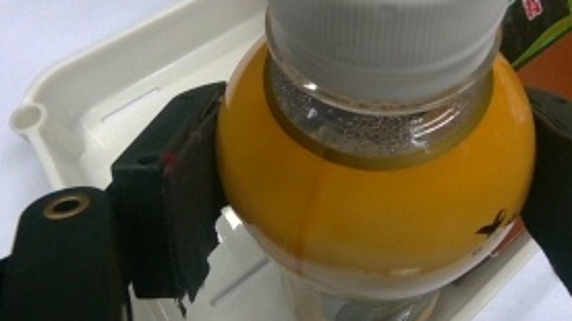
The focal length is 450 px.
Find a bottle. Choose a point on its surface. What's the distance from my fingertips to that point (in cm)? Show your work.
Where the fingertips would meet: pixel (366, 128), depth ~ 11.2 cm
Bottle: pixel (376, 141), depth ~ 6.8 cm
Ahead = object depth - fingertip depth = 6.8 - 11.2 = -4.4 cm
Right of the fingertips ~ -0.3 cm
Down from the fingertips ~ -0.1 cm
Distance = sqrt(ahead**2 + right**2 + down**2) = sqrt((-4.4)**2 + (-0.3)**2 + (-0.1)**2) = 4.4 cm
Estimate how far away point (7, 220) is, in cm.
21.8
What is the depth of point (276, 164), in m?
0.075
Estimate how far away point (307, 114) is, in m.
0.069
